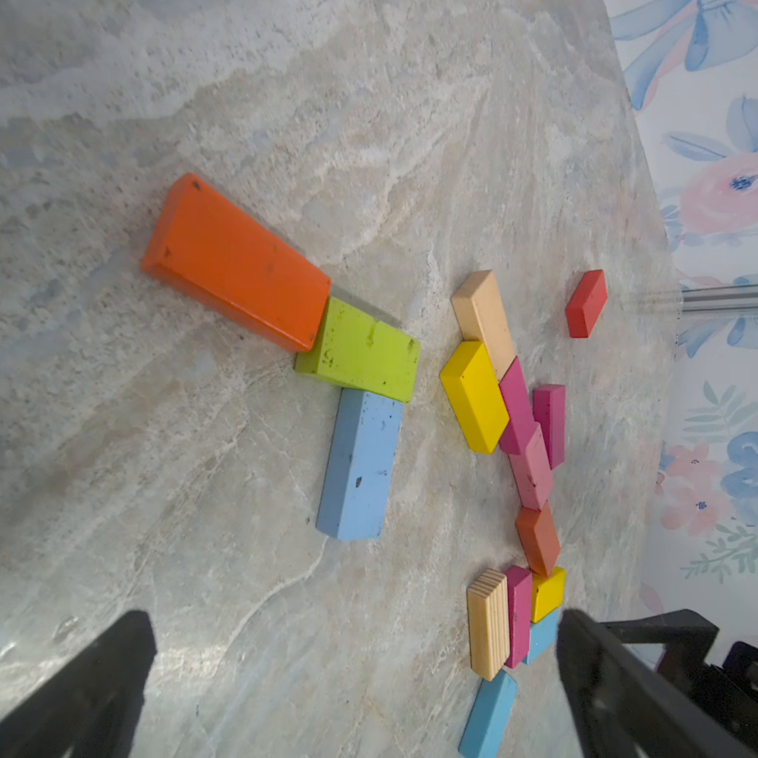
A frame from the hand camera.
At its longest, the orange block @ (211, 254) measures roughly 6.0cm.
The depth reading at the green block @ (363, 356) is 17.5cm.
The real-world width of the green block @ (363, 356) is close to 2.9cm.
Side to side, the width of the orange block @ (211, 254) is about 3.0cm.
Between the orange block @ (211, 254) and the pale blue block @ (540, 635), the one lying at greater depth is the pale blue block.
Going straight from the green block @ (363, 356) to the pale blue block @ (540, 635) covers 28.9cm.
